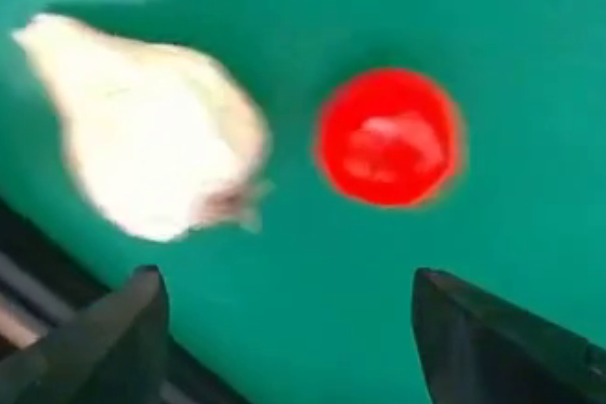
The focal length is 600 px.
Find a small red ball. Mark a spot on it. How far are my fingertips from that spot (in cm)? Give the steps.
Where the fingertips would meet: pixel (293, 293), depth: about 11.0 cm
Small red ball: pixel (385, 137), depth: about 13.2 cm
Ahead = object depth - fingertip depth = 13.2 - 11.0 = 2.2 cm
Right of the fingertips: about 2.2 cm
Down from the fingertips: about -3.0 cm
Distance = sqrt(ahead^2 + right^2 + down^2) = sqrt(2.2^2 + 2.2^2 + (-3.0)^2) = 4.3 cm
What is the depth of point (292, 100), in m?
0.157
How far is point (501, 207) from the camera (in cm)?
17.1
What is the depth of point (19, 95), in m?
0.162
